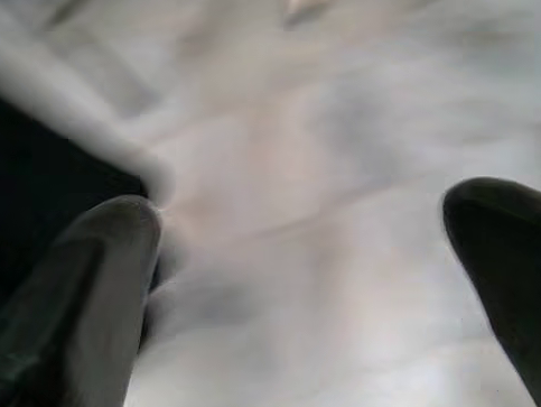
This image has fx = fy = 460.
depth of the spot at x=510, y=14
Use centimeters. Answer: It's roughly 86.3 centimeters from the lens.
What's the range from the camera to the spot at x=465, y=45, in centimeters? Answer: Close to 85.2 centimeters.
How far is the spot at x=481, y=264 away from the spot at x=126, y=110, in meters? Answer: It's about 0.980 meters.
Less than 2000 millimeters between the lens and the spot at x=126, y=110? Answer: Yes.
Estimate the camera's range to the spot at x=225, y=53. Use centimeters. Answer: The spot at x=225, y=53 sits about 93.5 centimeters away.
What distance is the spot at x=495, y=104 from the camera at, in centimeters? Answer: That's 82.9 centimeters.
